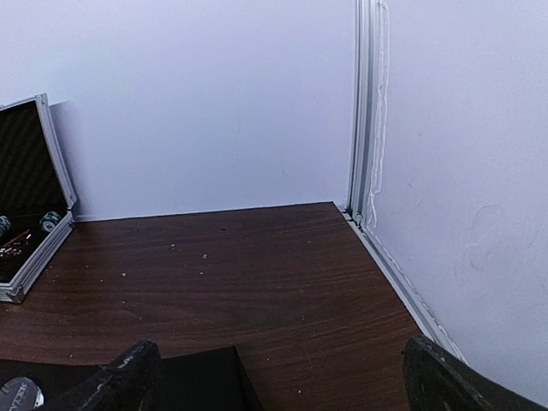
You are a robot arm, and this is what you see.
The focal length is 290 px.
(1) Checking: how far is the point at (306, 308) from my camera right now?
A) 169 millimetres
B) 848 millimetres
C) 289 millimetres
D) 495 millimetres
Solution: C
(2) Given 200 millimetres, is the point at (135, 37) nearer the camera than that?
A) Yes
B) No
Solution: B
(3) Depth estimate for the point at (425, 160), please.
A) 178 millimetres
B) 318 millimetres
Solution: B
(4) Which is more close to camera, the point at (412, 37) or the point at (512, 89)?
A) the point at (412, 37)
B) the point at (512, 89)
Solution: B
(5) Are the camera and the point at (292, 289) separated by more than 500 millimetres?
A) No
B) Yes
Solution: A
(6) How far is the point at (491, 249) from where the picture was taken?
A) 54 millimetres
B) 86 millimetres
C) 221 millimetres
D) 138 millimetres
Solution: C
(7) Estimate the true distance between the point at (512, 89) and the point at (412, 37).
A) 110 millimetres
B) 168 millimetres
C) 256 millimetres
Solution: B
